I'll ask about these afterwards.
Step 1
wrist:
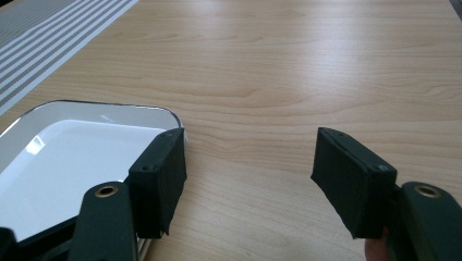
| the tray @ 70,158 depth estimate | 8 inches |
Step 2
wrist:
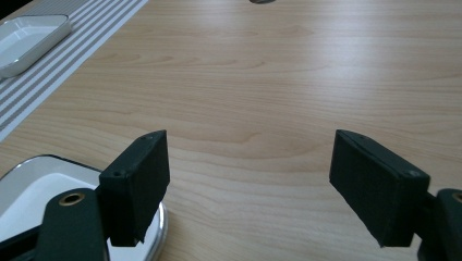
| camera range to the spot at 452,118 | 7 inches |
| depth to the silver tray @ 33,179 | 8 inches |
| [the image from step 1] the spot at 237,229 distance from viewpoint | 6 inches |
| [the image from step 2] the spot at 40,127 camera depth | 10 inches |
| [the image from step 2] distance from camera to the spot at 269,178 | 7 inches |
